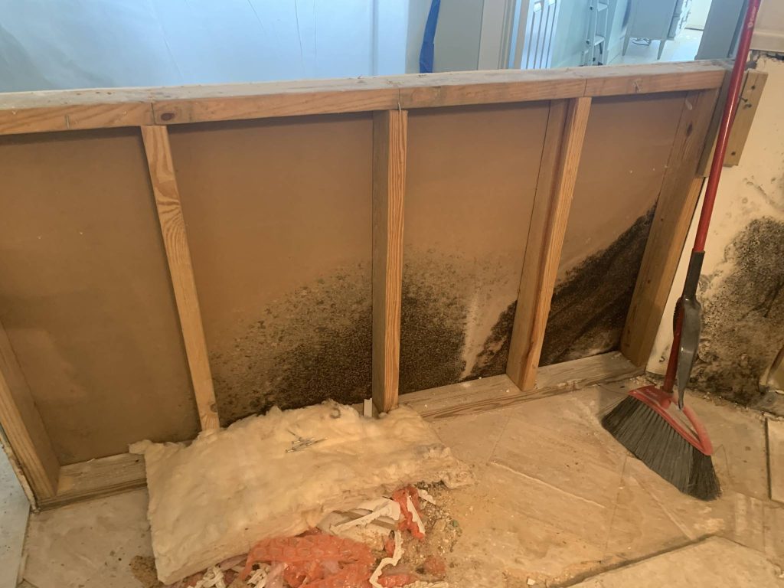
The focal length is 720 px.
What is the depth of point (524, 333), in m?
2.07
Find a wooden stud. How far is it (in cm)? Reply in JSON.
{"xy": [181, 269], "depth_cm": 160.8}
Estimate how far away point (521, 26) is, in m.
2.29
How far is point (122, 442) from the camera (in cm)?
186.4
